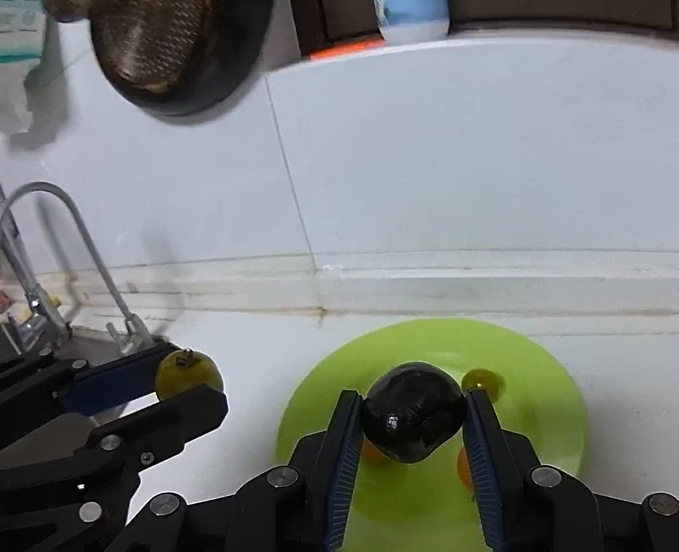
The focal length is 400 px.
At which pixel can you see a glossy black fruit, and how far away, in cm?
(414, 422), 10.3 cm

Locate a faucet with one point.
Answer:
(18,265)

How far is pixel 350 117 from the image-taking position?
317mm

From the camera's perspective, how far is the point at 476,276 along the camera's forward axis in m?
0.347

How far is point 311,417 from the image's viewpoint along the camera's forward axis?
11.52 inches

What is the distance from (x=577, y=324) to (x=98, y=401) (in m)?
0.364

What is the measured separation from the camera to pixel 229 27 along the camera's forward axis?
0.883 ft

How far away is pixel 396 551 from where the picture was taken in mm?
189

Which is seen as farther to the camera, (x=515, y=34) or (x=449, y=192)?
(x=449, y=192)

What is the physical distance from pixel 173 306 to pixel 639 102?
22.24 inches

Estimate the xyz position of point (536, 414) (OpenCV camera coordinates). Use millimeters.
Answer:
(134, 97, 243)

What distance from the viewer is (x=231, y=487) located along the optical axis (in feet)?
0.887

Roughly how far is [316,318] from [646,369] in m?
0.323

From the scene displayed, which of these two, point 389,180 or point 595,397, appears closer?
point 595,397

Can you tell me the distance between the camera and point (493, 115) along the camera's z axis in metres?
0.275

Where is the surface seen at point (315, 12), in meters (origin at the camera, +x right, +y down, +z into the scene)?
(-0.035, -0.254, 0.330)

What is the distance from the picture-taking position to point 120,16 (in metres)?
0.272

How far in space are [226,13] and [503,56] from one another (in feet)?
0.705

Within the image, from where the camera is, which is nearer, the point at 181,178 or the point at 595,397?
the point at 595,397
